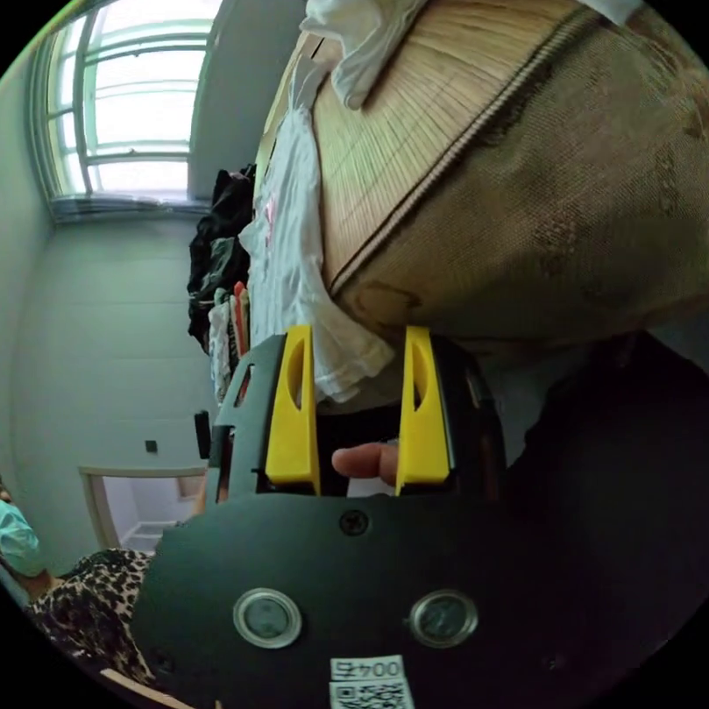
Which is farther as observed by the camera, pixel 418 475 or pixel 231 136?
pixel 231 136

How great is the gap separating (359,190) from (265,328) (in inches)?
16.95

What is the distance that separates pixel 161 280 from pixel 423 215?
122.05 inches

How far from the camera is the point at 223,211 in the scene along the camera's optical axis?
117.6 centimetres

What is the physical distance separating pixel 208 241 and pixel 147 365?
1624mm

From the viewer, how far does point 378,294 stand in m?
0.145

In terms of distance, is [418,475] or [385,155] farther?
[385,155]

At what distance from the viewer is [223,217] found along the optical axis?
3.878ft

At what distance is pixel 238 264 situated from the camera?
1.087 meters

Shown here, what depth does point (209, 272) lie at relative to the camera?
1.194 m

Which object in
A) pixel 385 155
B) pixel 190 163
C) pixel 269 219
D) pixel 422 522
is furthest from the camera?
pixel 190 163

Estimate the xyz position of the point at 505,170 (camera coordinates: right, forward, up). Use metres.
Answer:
(0.054, 0.062, 0.065)

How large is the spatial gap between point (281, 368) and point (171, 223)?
3.588 m

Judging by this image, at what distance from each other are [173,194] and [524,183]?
3635 millimetres

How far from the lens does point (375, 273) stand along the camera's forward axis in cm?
13.3

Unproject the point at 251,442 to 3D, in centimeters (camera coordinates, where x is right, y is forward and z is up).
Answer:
(-3.2, 6.9, -2.7)

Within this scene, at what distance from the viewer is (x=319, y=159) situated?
0.208 m

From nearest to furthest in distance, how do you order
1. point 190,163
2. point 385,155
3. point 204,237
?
1. point 385,155
2. point 204,237
3. point 190,163

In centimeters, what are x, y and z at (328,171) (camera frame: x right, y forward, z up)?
(-2.5, 18.4, 16.5)

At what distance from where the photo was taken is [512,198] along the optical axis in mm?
68

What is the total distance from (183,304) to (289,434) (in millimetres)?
2900

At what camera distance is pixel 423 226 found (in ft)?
0.323
